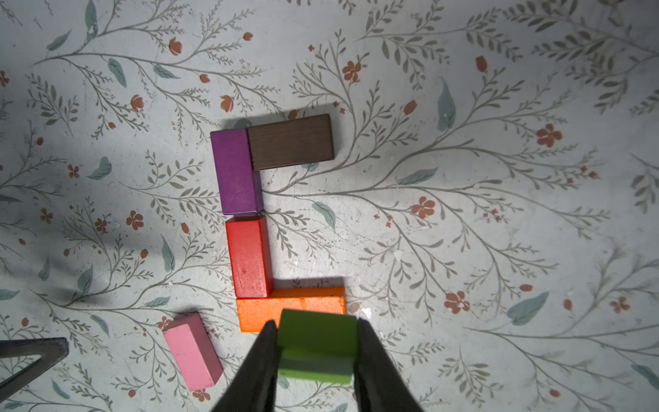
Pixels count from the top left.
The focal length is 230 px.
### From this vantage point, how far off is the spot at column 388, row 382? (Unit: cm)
It's roughly 6.3 cm from the lens.

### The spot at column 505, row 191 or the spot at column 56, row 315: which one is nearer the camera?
It looks like the spot at column 505, row 191 is nearer.

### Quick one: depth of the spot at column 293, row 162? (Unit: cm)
Close to 16.5 cm.

